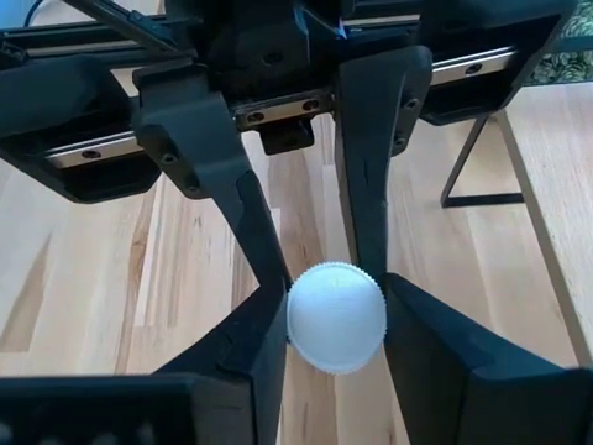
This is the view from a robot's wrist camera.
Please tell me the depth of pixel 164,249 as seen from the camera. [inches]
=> I'd estimate 15 in.
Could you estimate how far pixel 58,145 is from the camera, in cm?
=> Its depth is about 13 cm.
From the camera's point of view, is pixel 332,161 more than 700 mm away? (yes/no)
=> no
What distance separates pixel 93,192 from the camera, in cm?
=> 16 cm.
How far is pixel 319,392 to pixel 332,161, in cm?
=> 23 cm or so.
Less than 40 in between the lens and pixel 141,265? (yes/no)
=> yes
